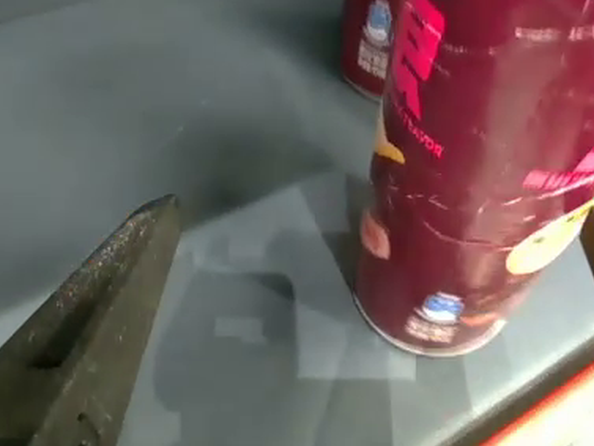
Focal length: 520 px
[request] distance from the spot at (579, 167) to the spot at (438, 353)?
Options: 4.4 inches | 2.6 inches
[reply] 4.4 inches
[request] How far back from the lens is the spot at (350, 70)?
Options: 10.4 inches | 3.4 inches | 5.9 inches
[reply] 10.4 inches
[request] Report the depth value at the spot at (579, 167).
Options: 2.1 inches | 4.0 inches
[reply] 4.0 inches
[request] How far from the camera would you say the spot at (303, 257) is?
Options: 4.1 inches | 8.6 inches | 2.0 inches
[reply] 8.6 inches
